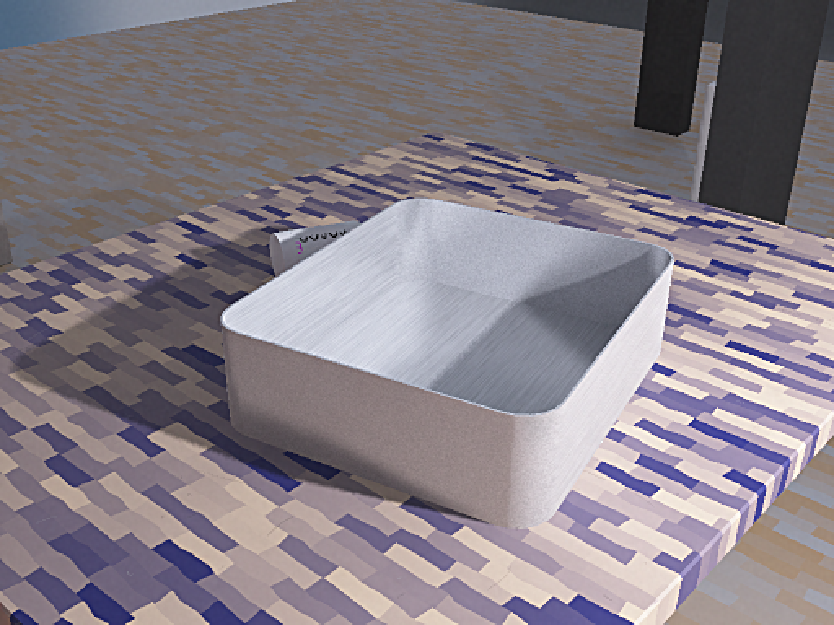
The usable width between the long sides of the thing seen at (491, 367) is 26 centimeters.
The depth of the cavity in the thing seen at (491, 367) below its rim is 9 centimeters.
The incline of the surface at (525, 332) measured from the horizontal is 0°.
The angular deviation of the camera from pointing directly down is 62°.
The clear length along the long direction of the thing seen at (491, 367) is 30 centimeters.
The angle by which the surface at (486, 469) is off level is 90°.
